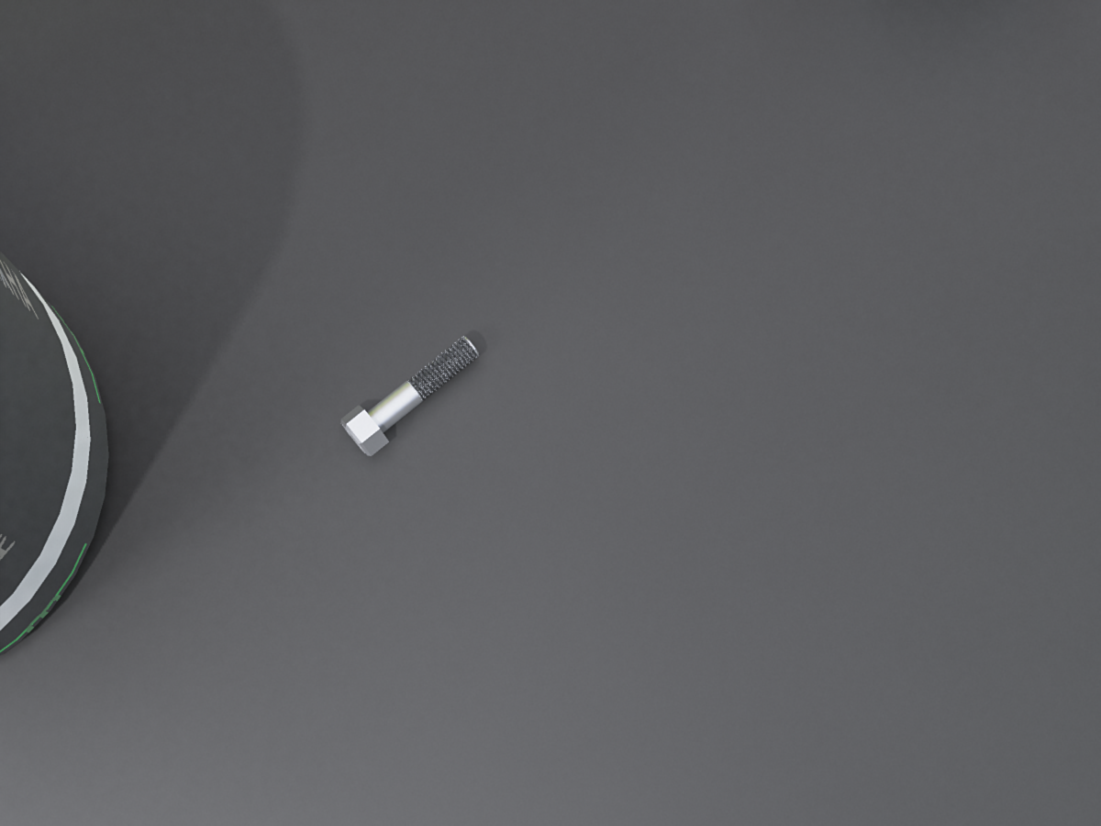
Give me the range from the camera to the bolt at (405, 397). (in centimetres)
37.9 cm
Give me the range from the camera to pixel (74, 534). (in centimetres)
36.2 cm
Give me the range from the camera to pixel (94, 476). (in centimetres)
36.6 cm
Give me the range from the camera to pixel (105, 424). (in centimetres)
37.7 cm
